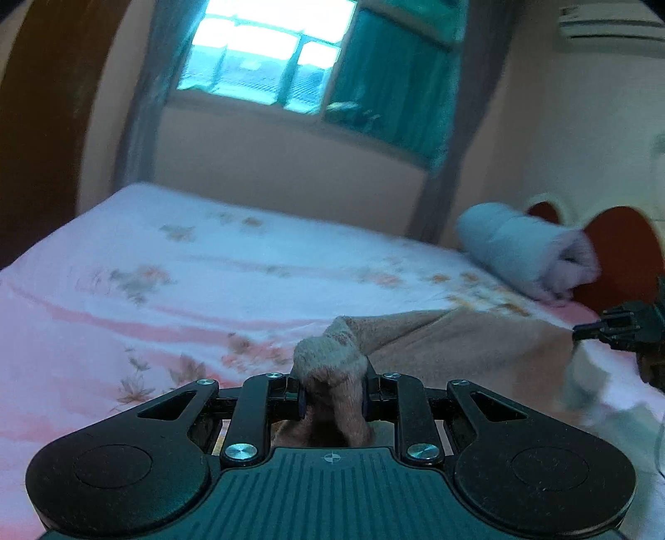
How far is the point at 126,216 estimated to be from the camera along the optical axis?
60.7 cm

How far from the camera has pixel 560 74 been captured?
3.936ft

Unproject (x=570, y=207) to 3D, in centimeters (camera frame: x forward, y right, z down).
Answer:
(129.2, 129.2, -43.0)

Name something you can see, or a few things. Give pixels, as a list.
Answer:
- tan pants (478,345)

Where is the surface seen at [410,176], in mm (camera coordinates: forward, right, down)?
(1773, 469, -663)

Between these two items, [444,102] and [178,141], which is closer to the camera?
[178,141]

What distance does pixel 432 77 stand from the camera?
1.620 metres

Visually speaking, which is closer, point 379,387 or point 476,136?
point 379,387

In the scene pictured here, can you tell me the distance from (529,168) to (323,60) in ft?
4.582

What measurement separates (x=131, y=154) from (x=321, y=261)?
1.092 meters

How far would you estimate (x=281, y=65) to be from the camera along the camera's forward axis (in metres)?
1.367

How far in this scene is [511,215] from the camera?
1.162 m

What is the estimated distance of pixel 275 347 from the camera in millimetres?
365

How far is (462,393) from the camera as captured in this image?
0.290ft

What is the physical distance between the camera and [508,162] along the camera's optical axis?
68.06 inches

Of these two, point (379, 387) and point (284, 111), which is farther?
point (284, 111)

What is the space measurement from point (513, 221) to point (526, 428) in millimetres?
1314

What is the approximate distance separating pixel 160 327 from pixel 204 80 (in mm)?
1547
